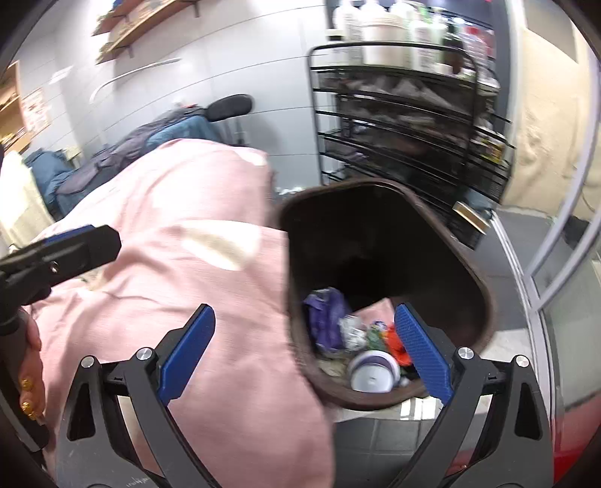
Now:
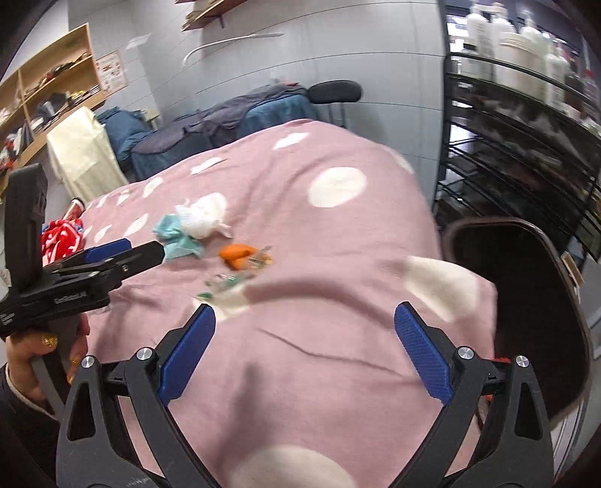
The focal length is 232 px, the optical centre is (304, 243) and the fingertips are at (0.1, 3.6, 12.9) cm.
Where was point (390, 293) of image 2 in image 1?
[165, 249]
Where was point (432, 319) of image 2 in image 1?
[199, 265]
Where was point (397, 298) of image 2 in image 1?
[169, 251]
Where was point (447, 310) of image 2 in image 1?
[230, 260]
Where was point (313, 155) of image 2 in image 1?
[166, 168]
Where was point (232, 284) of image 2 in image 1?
[98, 272]
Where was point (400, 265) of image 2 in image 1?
[177, 229]
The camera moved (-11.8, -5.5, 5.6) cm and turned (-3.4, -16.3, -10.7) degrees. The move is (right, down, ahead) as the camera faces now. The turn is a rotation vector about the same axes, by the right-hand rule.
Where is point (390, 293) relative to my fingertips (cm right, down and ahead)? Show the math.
Same point in image 1: (165, 249)
Lens distortion: too large to triangulate
Depth by eye ≈ 13.8 cm
Right of the camera ≈ 5.5 cm
Down from the camera ≈ 3.2 cm
From the fingertips = (right, down, depth) - fingertips = (5.5, 3.2, 13.8) - (0.1, 3.6, 12.9) = (5.4, -0.4, 0.9) cm
Would the fingertips close on that exact spot? no
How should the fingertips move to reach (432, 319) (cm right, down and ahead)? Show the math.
Same point in image 1: (199, 265)
Lens distortion: too large to triangulate
Depth by eye ≈ 13.1 cm
Right of the camera ≈ 8.5 cm
Down from the camera ≈ 5.1 cm
From the fingertips = (right, down, depth) - fingertips = (8.5, 5.1, 13.1) - (0.1, 3.6, 12.9) = (8.4, 1.5, 0.2) cm
Would the fingertips close on that exact spot? no
